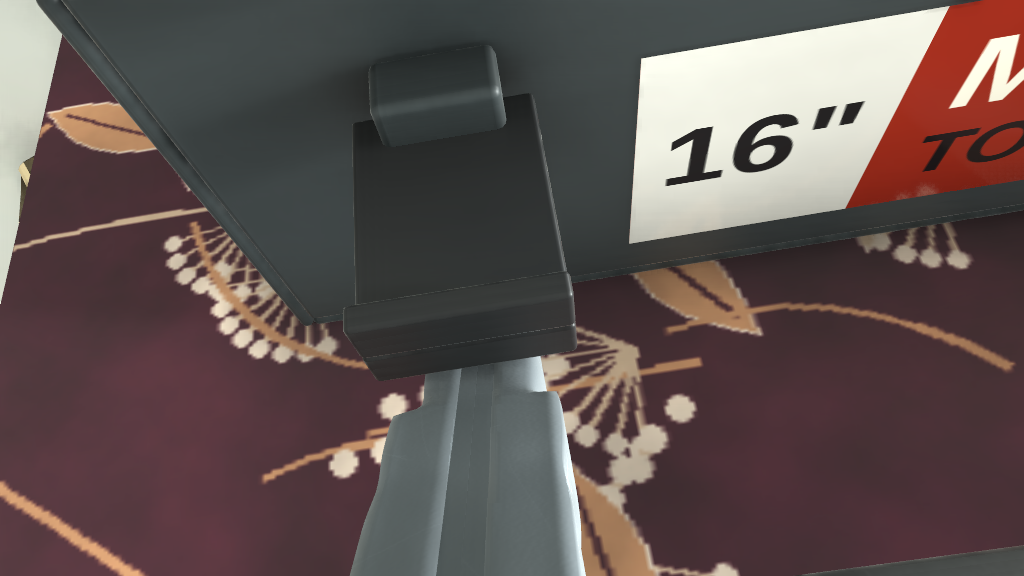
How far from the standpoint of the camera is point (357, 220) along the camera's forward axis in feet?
0.437

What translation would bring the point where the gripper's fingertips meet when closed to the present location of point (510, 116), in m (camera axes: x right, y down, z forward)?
(0.004, -0.049, -0.010)

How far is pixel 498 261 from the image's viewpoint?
12.6cm

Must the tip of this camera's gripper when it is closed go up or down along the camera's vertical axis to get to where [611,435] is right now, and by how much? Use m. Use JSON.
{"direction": "down", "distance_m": 0.024}

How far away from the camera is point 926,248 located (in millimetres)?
219

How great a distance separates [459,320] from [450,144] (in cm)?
4.0

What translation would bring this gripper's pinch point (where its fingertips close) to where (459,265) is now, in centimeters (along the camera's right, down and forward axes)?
(-0.5, -2.0, -2.6)

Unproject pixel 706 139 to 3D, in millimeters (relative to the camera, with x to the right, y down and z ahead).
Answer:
(45, -34, 171)

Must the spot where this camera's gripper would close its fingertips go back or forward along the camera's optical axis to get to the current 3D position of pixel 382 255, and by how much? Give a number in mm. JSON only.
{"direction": "back", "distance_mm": 23}

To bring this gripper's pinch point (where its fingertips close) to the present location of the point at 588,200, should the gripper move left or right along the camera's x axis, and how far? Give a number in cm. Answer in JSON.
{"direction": "right", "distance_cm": 2.4}

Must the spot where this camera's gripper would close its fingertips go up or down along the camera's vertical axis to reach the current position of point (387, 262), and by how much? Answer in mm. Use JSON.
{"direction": "up", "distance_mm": 20}

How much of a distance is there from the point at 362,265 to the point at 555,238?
33 millimetres

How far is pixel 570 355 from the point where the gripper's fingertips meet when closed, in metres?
0.066

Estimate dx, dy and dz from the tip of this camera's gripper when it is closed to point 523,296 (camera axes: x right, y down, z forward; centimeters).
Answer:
(0.6, -1.5, -3.8)

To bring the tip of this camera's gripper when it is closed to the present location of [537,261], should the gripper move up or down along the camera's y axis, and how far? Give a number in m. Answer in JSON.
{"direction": "up", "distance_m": 0.021}

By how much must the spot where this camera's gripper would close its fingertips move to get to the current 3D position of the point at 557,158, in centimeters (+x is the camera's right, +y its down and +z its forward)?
(1.5, -4.6, 1.9)

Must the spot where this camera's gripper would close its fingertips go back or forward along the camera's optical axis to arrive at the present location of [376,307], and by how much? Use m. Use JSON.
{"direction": "back", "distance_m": 0.036}

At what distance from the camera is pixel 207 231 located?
249mm

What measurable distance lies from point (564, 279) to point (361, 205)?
4.3cm

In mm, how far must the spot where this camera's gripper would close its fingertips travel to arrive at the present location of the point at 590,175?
56
